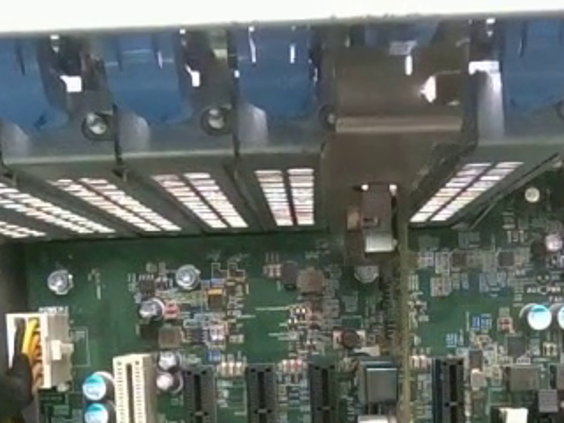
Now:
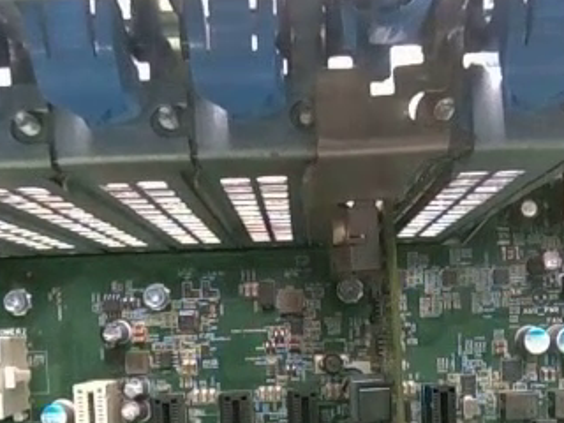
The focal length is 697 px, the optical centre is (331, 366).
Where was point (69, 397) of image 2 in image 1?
[108, 369]
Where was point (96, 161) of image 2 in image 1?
[153, 155]
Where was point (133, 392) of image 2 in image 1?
[167, 364]
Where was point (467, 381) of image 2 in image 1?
[475, 355]
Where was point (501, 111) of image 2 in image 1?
[501, 112]
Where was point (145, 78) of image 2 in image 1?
[196, 84]
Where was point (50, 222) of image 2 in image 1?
[99, 208]
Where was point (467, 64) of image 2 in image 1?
[473, 70]
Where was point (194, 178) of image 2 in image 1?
[234, 170]
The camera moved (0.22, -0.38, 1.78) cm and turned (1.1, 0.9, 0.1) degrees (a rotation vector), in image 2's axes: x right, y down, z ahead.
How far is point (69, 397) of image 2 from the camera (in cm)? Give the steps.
Same point in image 1: (108, 369)
Lens distortion: small
Without the rotation = (108, 369) rotated by (-1.1, -0.9, -0.1) degrees = (96, 383)
Disparity in x = 96 - 69 = 27 px
Pixels from centre = 96 - 331 = -235 px
Depth = (focal length * move right - pixels from centre * move ahead) / disparity = (697 * 0.22 - (-235) * 1.78) / 27 = (153.34 - (-418.3)) / 27 = 571.64 / 27 = 21.2 cm
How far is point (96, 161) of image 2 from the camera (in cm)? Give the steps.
Same point in image 1: (153, 155)
Lens distortion: small
Without the rotation = (153, 155) rotated by (-1.1, -0.9, -0.1) degrees = (142, 169)
Disparity in x = 142 - 96 = 46 px
Pixels from centre = 142 - 331 = -189 px
Depth = (focal length * move right - pixels from centre * move ahead) / disparity = (697 * 0.22 - (-189) * 1.78) / 46 = (153.34 - (-336.42)) / 46 = 489.76 / 46 = 10.6 cm
